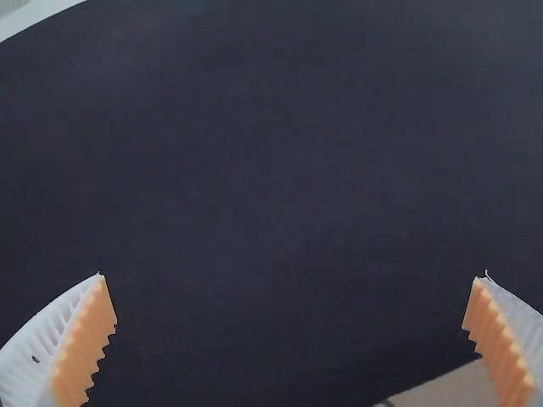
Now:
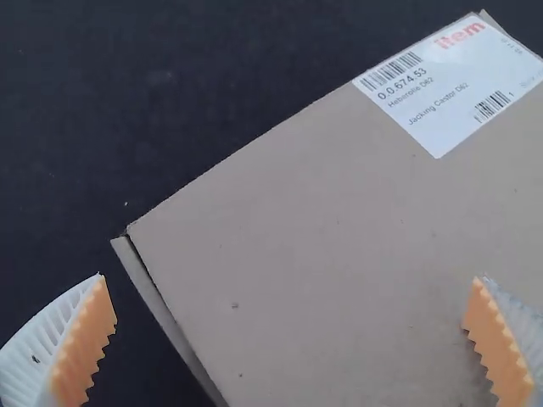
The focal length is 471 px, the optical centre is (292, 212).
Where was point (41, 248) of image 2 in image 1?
[253, 372]
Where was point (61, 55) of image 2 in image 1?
[291, 211]
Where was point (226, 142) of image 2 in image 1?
[423, 335]
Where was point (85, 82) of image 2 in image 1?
[314, 248]
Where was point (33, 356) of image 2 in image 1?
on the gripper
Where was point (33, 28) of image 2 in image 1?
[260, 168]
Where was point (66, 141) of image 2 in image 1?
[292, 294]
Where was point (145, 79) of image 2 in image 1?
[368, 265]
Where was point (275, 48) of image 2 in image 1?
[468, 268]
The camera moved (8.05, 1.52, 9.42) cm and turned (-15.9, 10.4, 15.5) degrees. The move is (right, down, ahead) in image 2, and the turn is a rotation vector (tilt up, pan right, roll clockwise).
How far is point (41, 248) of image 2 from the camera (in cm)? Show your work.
Same point in image 1: (253, 372)
Lens distortion: too large to triangulate
Depth by eye ≈ 23.7 cm
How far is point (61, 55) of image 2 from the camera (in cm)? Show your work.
Same point in image 1: (291, 211)
Lens distortion: too large to triangulate
Depth by eye ≈ 27.6 cm
